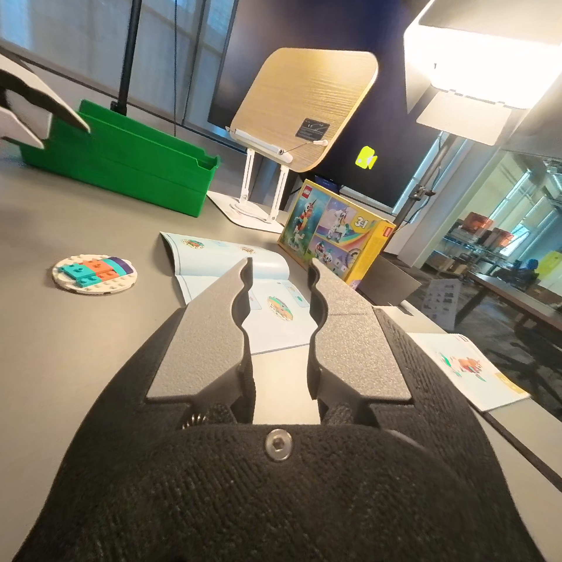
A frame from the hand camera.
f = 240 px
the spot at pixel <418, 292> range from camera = 347 cm
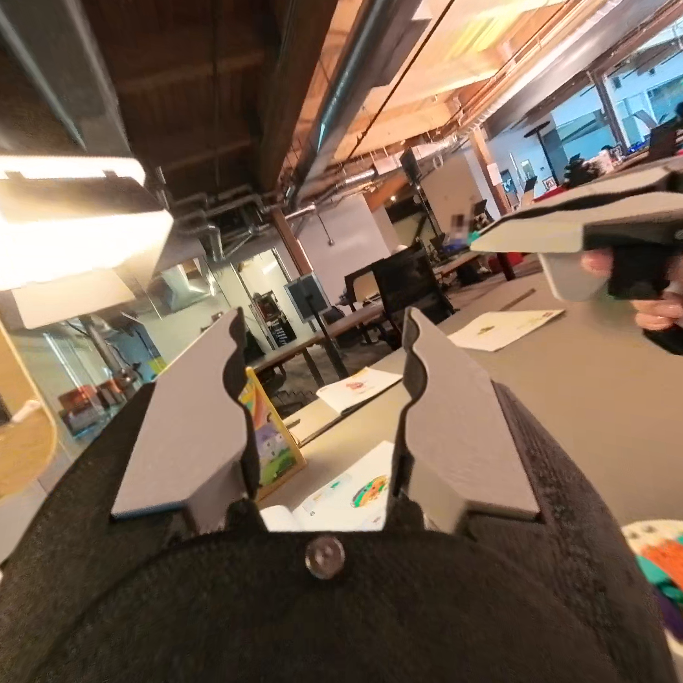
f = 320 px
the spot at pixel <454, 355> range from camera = 10 cm
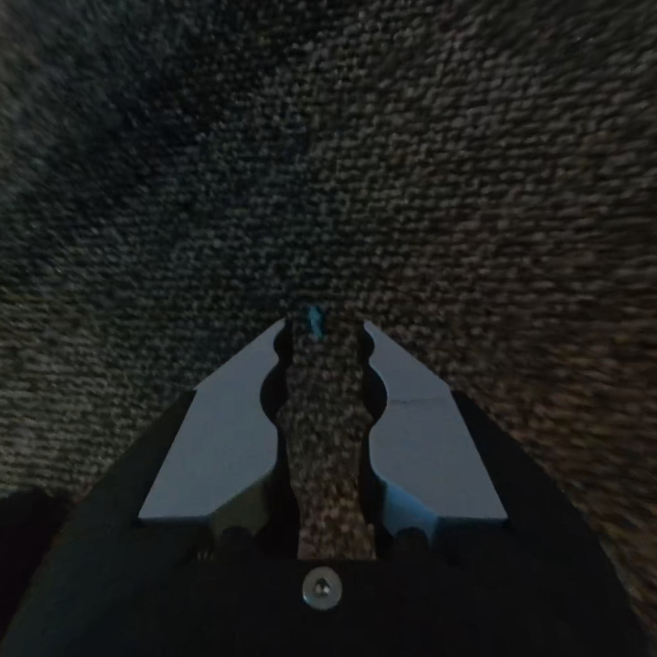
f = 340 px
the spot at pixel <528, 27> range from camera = 19 cm
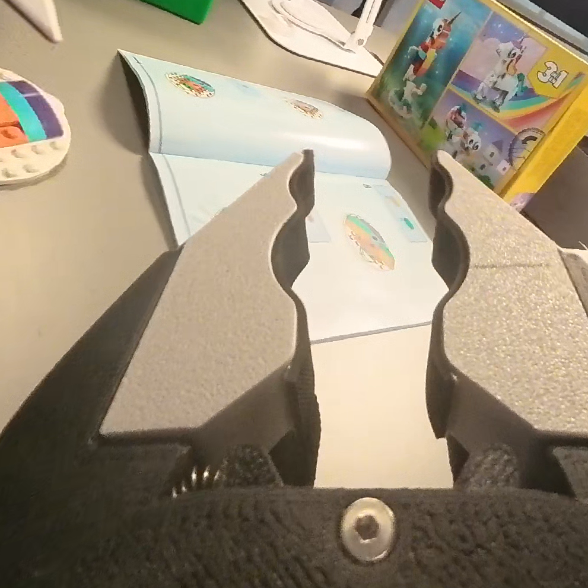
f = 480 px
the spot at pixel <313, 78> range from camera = 43 cm
